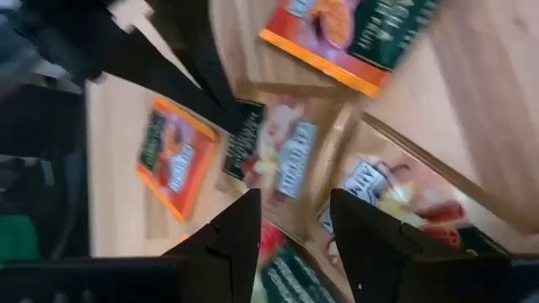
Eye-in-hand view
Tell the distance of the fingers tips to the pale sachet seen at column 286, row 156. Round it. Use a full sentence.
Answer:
The separation between the fingertips and the pale sachet seen at column 286, row 156 measures 3 cm.
